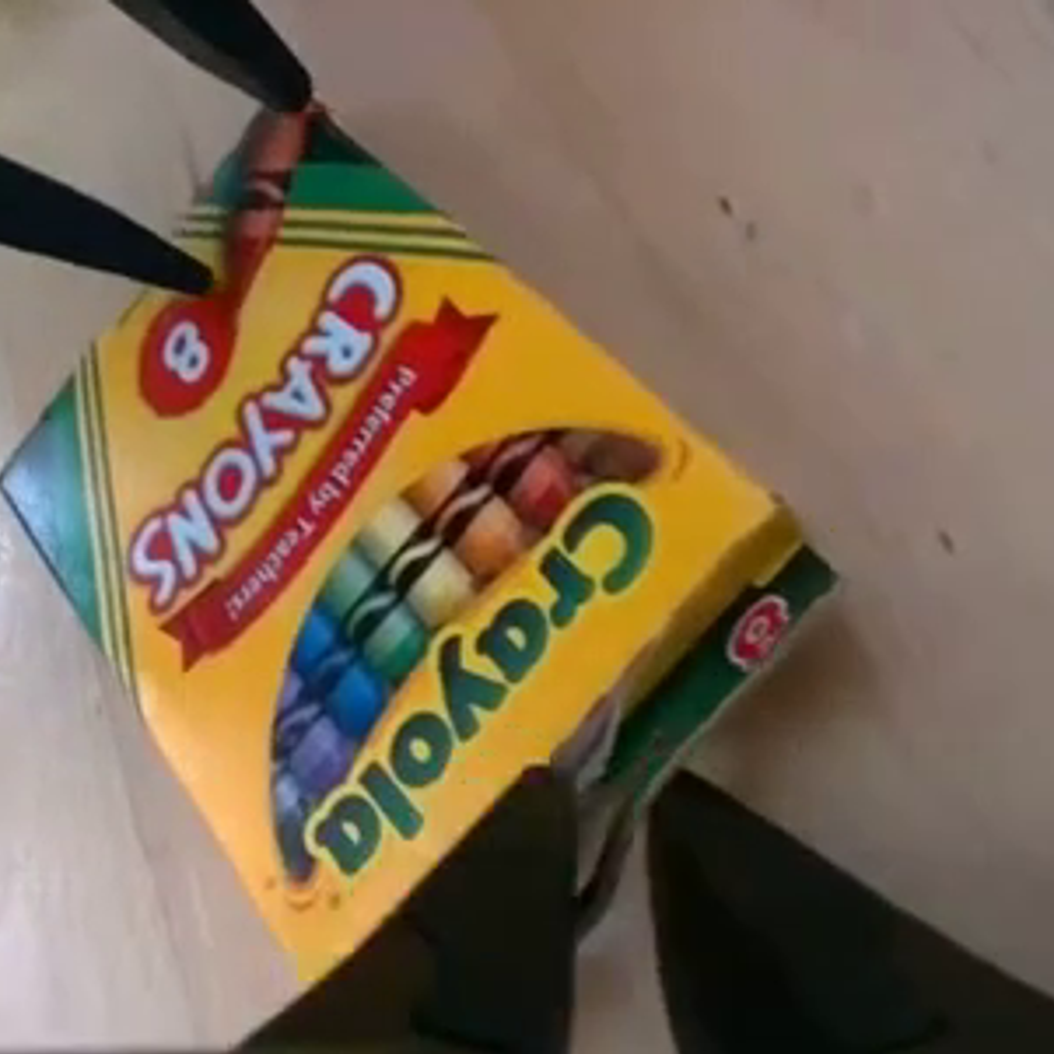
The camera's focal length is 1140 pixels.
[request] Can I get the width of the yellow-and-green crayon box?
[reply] 6.8 cm.
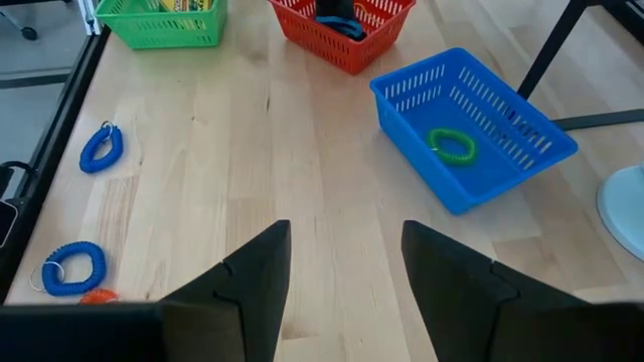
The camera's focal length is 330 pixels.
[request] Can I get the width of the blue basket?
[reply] 11.6 cm.
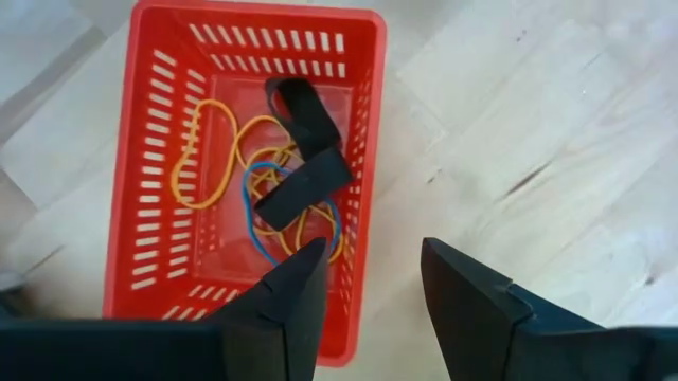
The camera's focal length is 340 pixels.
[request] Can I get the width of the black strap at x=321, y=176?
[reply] 1.8 cm.
